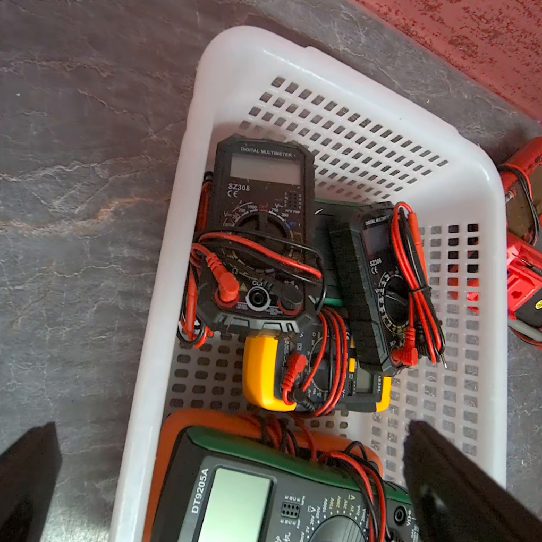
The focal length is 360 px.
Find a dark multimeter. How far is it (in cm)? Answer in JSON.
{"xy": [248, 503], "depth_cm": 19.0}
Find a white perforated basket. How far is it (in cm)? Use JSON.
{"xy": [272, 89], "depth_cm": 22.2}
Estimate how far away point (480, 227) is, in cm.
27.5
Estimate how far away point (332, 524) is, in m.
0.204
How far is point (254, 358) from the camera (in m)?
0.238
